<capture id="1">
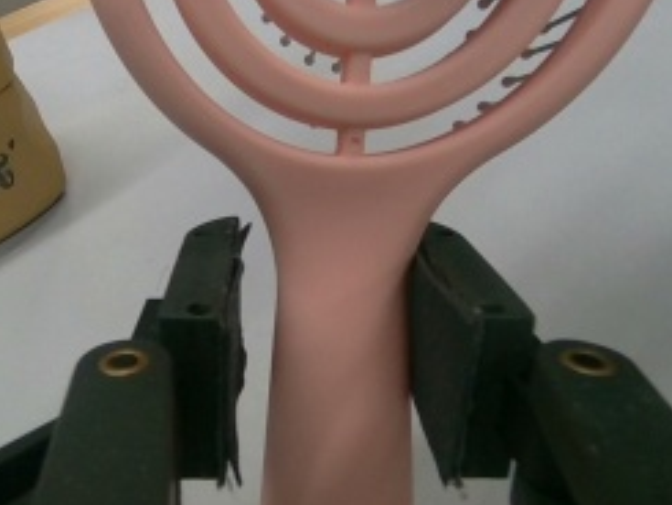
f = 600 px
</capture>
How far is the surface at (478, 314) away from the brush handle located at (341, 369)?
~2.1 centimetres

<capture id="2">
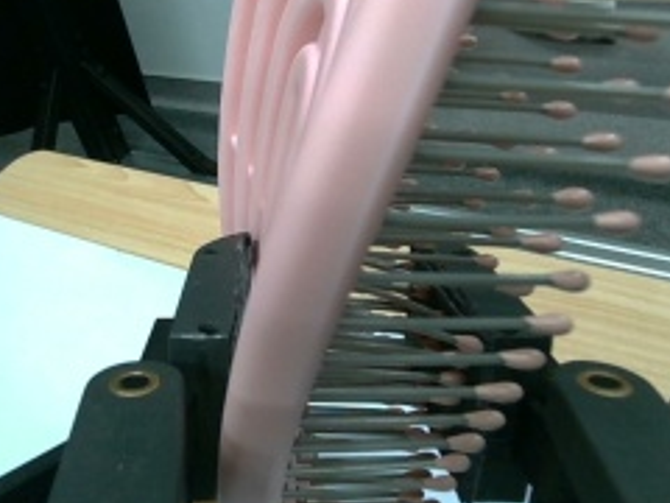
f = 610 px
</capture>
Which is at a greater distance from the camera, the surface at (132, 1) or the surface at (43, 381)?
The surface at (132, 1)

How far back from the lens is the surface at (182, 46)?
~154.0 centimetres

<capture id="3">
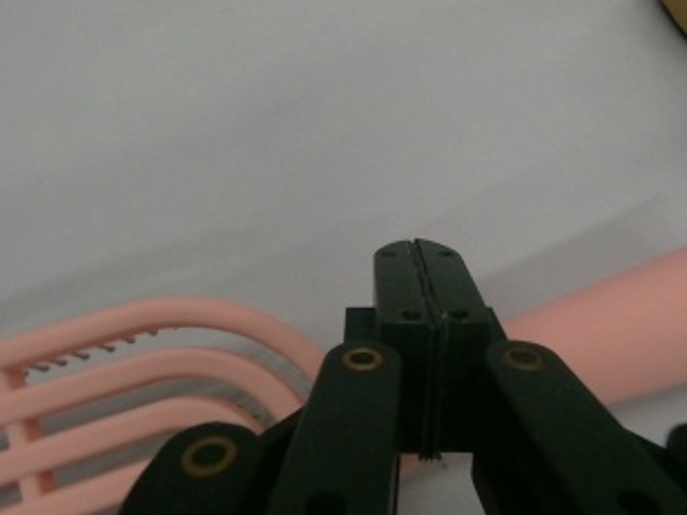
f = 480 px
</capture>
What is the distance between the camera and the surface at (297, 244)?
~14.2 centimetres

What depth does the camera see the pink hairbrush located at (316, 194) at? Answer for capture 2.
~5.3 centimetres

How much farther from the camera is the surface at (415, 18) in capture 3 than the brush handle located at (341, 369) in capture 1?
9.1 centimetres

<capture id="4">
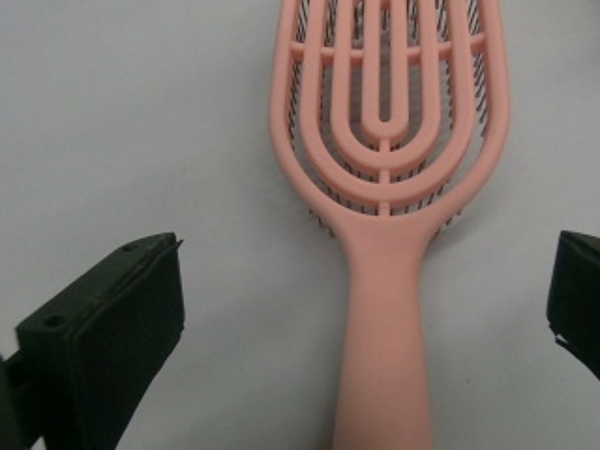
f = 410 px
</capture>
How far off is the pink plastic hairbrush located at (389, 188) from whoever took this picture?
~11.8 centimetres

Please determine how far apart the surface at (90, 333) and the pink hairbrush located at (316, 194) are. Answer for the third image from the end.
~32.8 centimetres

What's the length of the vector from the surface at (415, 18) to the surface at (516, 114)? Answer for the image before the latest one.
~5.4 centimetres

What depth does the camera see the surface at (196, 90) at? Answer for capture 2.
~163.3 centimetres

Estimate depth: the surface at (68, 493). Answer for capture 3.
~10.5 centimetres

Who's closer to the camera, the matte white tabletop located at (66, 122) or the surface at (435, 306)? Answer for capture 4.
The surface at (435, 306)

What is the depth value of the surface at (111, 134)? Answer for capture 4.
~16.4 centimetres

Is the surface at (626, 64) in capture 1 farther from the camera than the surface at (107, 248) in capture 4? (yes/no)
Yes

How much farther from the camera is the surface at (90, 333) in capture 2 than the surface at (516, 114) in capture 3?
18.8 centimetres

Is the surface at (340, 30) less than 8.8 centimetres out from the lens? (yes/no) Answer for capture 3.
No

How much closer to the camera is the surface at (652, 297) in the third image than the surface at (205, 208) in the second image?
33.2 centimetres

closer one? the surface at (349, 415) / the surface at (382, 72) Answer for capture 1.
The surface at (349, 415)

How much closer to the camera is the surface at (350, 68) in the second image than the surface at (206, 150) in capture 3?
10.7 centimetres

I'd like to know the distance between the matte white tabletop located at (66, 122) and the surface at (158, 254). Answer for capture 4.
~11.5 centimetres

